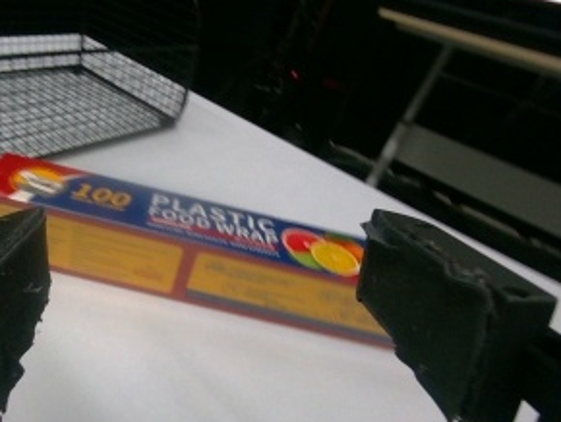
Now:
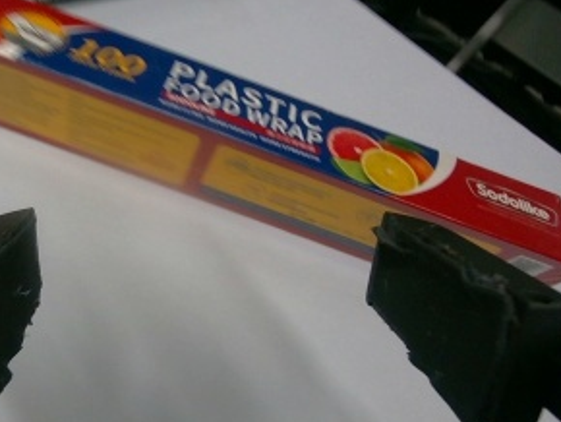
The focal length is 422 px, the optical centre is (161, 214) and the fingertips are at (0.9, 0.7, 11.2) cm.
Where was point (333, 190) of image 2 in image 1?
[294, 277]
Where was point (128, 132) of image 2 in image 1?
[122, 251]
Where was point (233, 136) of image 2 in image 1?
[207, 244]
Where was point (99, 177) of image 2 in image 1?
[99, 293]
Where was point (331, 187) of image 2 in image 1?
[292, 275]
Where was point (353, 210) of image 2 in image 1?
[314, 292]
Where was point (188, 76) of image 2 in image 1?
[165, 203]
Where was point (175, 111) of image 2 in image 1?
[159, 229]
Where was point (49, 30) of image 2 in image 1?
[52, 179]
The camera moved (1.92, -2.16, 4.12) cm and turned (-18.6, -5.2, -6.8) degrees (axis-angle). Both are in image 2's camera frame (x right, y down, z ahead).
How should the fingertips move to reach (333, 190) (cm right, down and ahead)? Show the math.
In image 1: (294, 277)
Lens distortion: small
With the camera's turn undone = (294, 277) rotated by (18.6, 5.2, 6.8) degrees = (337, 157)
Disparity in y = 157 − 190 = -33 px
Pixels from centre = 157 − 214 = -57 px
Depth = (focal length × move down − pixels from centre × move ahead) / disparity = (422 × (-2.16) − (-57) × 4.12) / (-33) = (-911.52 − (-234.84)) / (-33) = -676.68 / (-33) = 20.5 cm
Right of the camera = (x − centre x) × depth / focal length = (333 − 161) × 20.5 / 422 = 8.4 cm
Down from the camera = (y − centre y) × depth / focal length = (190 − 214) × 20.5 / 422 = -1.2 cm
From the fingertips = (right, down, depth) − fingertips = (8.4, -1.2, 20.5) − (0.9, 0.7, 11.2) = (7.5, -1.9, 9.3) cm
If I closed now, would that point be between the fingertips? no
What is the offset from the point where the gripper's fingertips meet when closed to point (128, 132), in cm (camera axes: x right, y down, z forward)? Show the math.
In image 1: (122, 251)
Lens distortion: small
With the camera's turn undone = (122, 251) rotated by (18.6, 5.2, 6.8) degrees = (164, 110)
Disparity in x = 164 − 128 = 36 px
Pixels from centre = 164 − 161 = 3 px
Depth = (focal length × move right − pixels from centre × move ahead) / disparity = (422 × 1.92 − 3 × 4.12) / 36 = (810.24 − 12.36) / 36 = 797.88 / 36 = 22.2 cm
Right of the camera = (x − centre x) × depth / focal length = (128 − 161) × 22.2 / 422 = -1.7 cm
Down from the camera = (y − centre y) × depth / focal length = (132 − 214) × 22.2 / 422 = -4.3 cm
From the fingertips = (right, down, depth) − fingertips = (-1.7, -4.3, 22.2) − (0.9, 0.7, 11.2) = (-2.6, -5.0, 11.0) cm
If I closed now, would that point be between the fingertips? no
